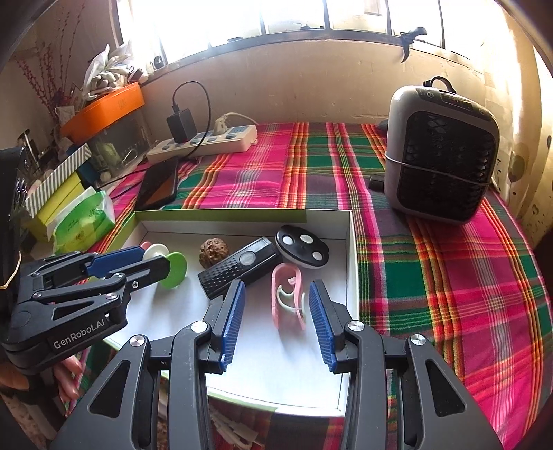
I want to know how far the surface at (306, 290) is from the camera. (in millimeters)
around 160 millimeters

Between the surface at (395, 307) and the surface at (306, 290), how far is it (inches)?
around 2.9 inches

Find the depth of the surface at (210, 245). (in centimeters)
around 17.5 centimeters

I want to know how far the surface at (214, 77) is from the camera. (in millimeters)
around 401 millimeters

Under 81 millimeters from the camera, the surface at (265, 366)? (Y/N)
N

